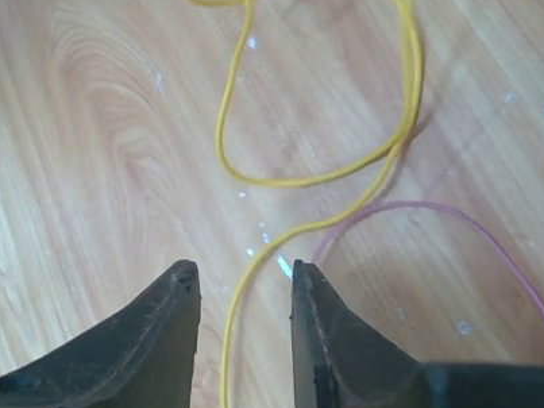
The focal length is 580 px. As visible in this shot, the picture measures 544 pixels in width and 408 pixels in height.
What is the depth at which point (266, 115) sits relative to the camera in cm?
17.9

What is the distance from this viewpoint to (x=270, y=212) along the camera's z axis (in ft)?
0.585

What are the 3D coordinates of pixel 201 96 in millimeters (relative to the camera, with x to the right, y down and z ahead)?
(-23, -36, 192)

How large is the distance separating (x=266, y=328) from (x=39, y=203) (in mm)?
119

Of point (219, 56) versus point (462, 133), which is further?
point (219, 56)

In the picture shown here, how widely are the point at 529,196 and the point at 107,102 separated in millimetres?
151

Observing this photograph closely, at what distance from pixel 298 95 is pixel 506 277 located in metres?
0.077

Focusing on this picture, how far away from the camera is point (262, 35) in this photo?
0.179 m

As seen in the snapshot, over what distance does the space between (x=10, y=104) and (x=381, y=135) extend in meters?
0.173

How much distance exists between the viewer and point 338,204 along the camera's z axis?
0.166 m

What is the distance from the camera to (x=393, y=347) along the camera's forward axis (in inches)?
3.53

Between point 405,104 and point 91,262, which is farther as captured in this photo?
point 91,262

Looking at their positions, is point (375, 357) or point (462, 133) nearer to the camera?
point (375, 357)

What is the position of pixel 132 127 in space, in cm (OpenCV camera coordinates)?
(-5.1, -2.8, 21.0)

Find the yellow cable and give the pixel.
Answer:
(415, 49)

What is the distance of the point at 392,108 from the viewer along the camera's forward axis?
15.7cm

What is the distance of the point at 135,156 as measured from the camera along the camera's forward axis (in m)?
0.209

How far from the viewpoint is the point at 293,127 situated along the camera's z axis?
0.570ft

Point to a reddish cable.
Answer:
[417,204]
